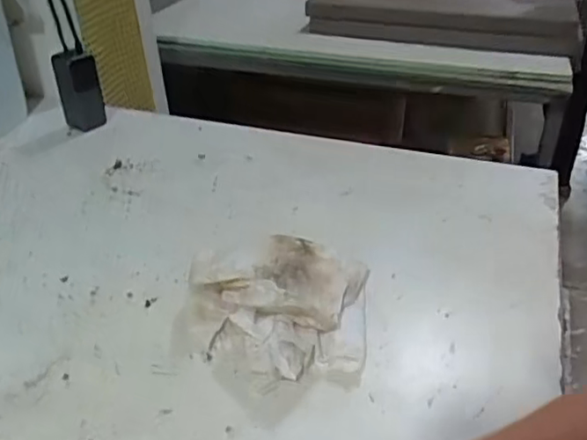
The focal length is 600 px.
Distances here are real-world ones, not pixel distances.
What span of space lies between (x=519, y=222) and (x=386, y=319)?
0.29 metres

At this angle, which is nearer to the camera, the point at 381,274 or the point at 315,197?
the point at 381,274

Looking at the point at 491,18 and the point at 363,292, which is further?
the point at 491,18

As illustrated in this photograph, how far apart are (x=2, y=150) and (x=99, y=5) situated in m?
0.36

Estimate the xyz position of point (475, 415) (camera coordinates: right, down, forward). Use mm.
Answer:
(173, 186, 559)

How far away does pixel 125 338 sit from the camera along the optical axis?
0.65m

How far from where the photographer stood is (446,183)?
0.92m

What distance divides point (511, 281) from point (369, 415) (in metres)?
0.28

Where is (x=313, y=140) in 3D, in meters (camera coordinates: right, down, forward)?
(0.035, -0.137, 1.029)

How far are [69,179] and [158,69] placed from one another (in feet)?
2.03

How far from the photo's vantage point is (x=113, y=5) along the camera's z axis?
121.5 centimetres

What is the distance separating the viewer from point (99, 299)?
701 millimetres

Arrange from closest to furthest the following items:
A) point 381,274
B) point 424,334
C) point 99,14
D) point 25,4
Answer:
1. point 424,334
2. point 381,274
3. point 25,4
4. point 99,14

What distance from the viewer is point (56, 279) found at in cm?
73.1

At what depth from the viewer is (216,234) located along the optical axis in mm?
827

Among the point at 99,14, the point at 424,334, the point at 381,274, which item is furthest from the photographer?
the point at 99,14

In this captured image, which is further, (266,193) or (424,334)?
(266,193)

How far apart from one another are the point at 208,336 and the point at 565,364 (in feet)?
1.25

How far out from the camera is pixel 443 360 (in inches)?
24.58

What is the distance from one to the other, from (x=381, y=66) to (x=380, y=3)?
0.20 meters

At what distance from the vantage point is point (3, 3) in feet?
3.31

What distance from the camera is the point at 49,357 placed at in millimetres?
635

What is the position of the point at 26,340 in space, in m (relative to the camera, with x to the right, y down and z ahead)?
(-0.286, 0.129, 0.655)
